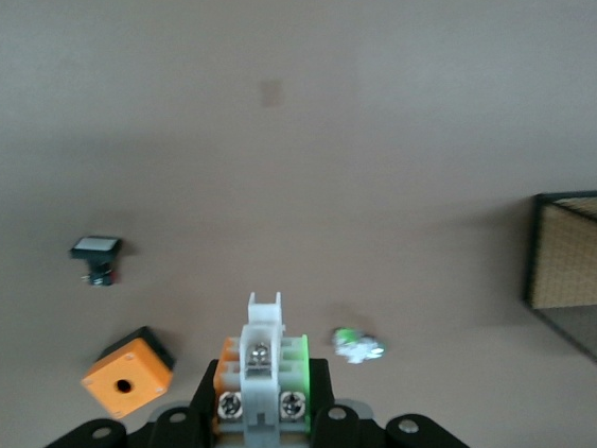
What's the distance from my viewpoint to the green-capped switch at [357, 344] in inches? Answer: 21.1 inches
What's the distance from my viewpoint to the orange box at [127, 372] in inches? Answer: 19.3 inches
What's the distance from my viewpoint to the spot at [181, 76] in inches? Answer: 18.0 inches
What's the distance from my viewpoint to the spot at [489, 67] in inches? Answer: 18.6 inches
